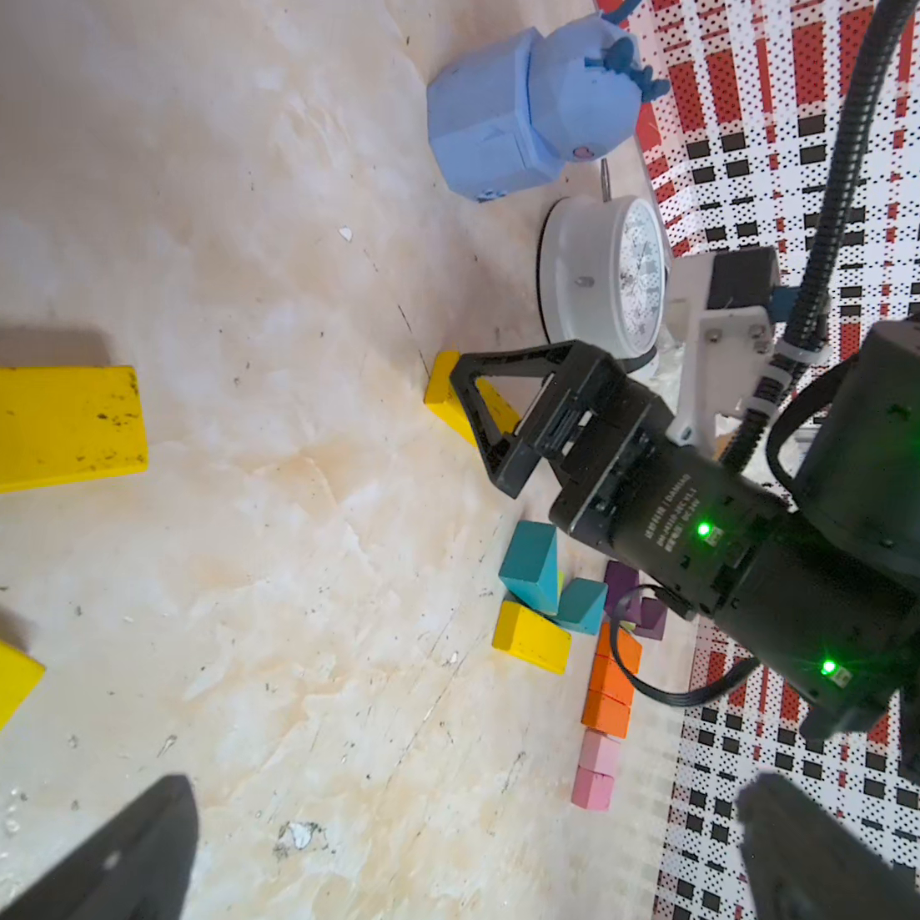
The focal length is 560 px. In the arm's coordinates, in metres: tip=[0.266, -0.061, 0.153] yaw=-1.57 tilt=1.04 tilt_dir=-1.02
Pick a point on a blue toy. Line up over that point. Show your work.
Blue toy: pixel (516, 105)
Where the gripper would land: (92, 662)
Gap right in the picture ~ 0.145 m
Gap up in the picture ~ 0.213 m
Picture right, in the arm's axes = (cos(yaw), sin(yaw)) = (cos(-1.57), sin(-1.57)) = (0.001, -1.000)
Picture up, in the arm's axes = (-sin(yaw), cos(yaw)) = (1.000, 0.001)
Move = gap right * picture right + gap up * picture up = 0.145 * (0.001, -1.000) + 0.213 * (1.000, 0.001) = (0.213, -0.145) m
New position = tip + move = (0.266, -0.061) + (0.213, -0.145) = (0.479, -0.206) m
Length of the move = sqrt(0.213**2 + (-0.145)**2) = 0.258 m
Lined up before the move (within 0.02 m)? 0.258 >= 0.02, so no
